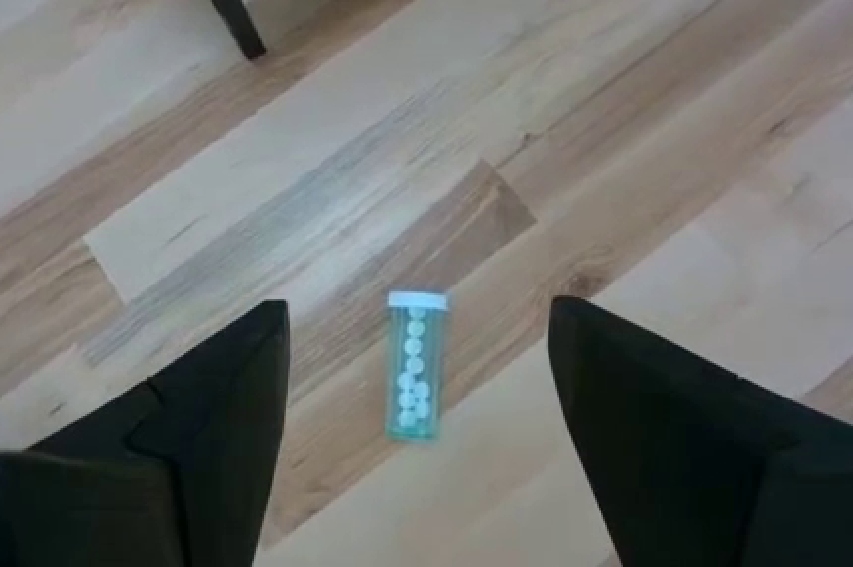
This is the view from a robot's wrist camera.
In reality, the teal bottle at <411, 363> is 25mm wide.
The span of the teal bottle at <411, 363> along its longest direction is 65mm.
From the lens, the teal bottle at <411, 363> is about 283mm away.
